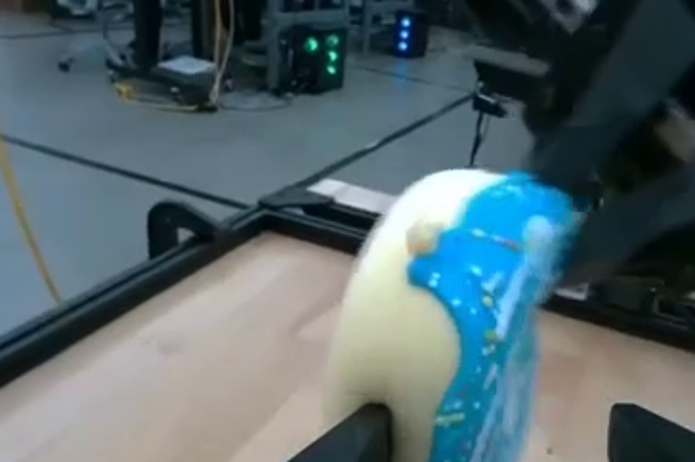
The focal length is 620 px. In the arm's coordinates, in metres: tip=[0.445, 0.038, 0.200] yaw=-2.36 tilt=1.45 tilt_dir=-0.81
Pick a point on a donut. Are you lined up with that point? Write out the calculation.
Donut: pixel (464, 350)
Spot straight below the gripper: (497, 425)
Gap right in the picture ≈ -0.008 m
Gap up in the picture ≈ -0.003 m
Picture right, in the arm's axes = (cos(yaw), sin(yaw)) = (cos(-2.36), sin(-2.36)) = (-0.710, -0.704)
Picture up, in the arm's axes = (-sin(yaw), cos(yaw)) = (0.704, -0.710)
Move = gap right × picture right + gap up × picture up = -0.008 × (-0.710, -0.704) + (-0.003) × (0.704, -0.710) = (0.004, 0.008) m
New position = tip + move = (0.445, 0.038) + (0.004, 0.008) = (0.449, 0.046) m
Distance to move = √(0.004² + 0.008²) = 0.009 m
Lined up (within 0.02 m)? 0.009 < 0.02, so yes
